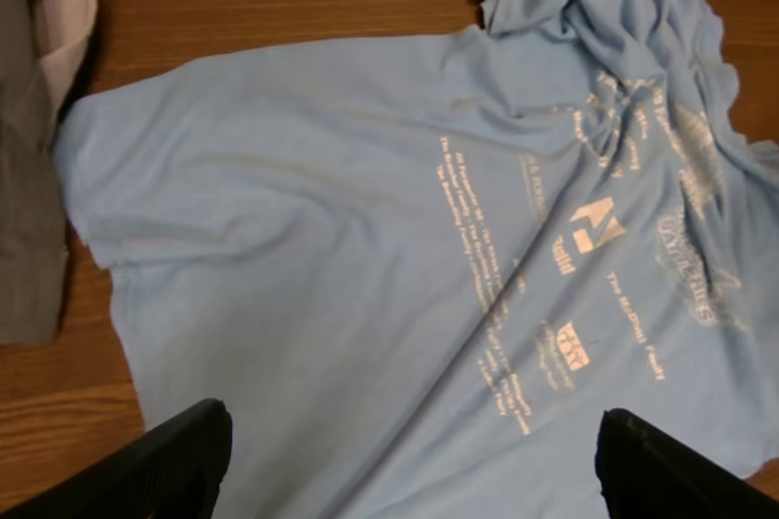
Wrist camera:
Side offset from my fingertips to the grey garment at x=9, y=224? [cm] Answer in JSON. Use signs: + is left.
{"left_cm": 22.2}

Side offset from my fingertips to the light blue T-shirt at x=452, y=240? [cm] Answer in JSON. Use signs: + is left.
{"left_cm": -2.7}

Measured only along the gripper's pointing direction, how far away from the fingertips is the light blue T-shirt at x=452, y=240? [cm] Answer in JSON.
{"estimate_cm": 25.5}

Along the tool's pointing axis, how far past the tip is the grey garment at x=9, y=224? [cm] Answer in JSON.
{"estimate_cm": 16.5}

